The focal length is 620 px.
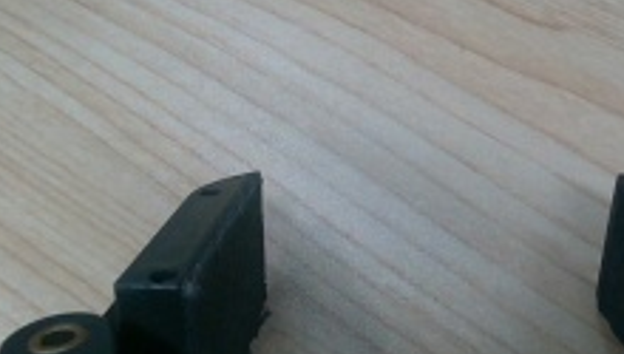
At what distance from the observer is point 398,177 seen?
11.7cm

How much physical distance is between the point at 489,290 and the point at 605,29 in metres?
0.07

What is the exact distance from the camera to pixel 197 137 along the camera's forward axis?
126mm

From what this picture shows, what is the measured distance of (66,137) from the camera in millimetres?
129

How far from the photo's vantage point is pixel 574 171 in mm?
114

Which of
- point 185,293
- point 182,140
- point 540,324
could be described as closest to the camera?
point 185,293

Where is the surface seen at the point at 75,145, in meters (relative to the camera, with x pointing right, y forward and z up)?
(-0.047, 0.128, 0.006)

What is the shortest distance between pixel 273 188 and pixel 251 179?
0.096 feet

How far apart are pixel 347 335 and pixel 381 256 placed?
1.6 cm

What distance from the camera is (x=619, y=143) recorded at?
11.7cm

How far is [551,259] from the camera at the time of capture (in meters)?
0.11

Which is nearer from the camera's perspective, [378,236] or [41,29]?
[378,236]

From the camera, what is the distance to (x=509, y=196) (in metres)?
0.11

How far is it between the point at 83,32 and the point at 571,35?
10.9 centimetres

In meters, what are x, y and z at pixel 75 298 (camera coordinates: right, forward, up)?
(-0.041, 0.111, -0.021)

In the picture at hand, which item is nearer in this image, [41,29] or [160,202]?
[160,202]

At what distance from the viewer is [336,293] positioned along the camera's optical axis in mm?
106

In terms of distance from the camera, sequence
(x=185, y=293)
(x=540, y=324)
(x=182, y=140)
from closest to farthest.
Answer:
(x=185, y=293) < (x=540, y=324) < (x=182, y=140)

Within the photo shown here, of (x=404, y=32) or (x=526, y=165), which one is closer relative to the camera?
(x=526, y=165)

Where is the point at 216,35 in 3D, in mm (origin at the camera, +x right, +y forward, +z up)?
(-21, 141, 31)

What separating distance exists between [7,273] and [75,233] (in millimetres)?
13

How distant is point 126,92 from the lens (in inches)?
5.28
